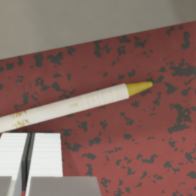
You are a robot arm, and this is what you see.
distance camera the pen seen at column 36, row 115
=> 137 mm
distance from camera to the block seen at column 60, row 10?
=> 110 mm
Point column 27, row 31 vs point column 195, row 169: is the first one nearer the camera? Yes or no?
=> Yes
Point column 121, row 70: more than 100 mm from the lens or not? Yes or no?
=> Yes
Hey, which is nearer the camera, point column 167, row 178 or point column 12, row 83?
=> Point column 12, row 83
